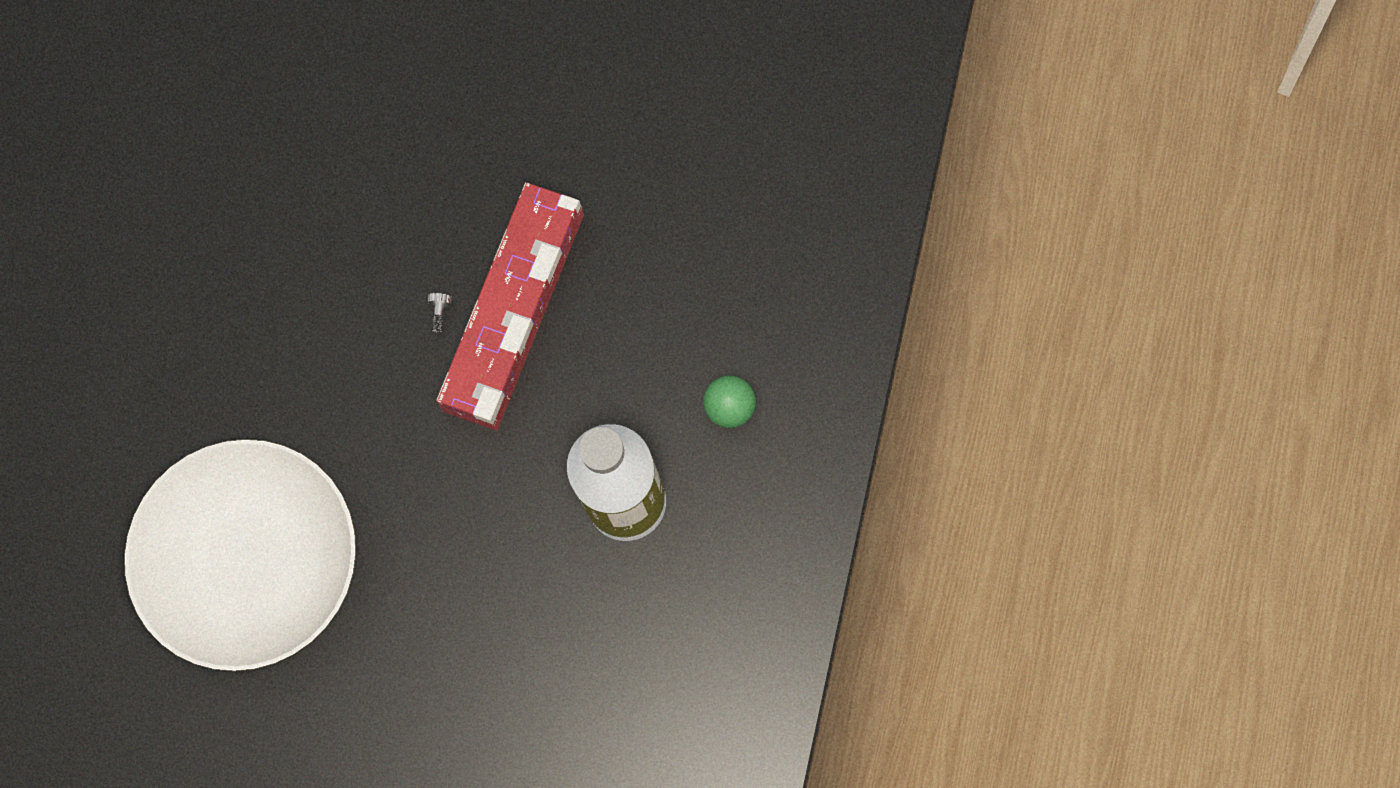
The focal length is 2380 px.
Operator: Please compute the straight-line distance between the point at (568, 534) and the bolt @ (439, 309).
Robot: 0.20 meters
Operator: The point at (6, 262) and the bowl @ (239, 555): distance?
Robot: 0.31 meters
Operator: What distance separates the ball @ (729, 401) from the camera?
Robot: 1.78 meters
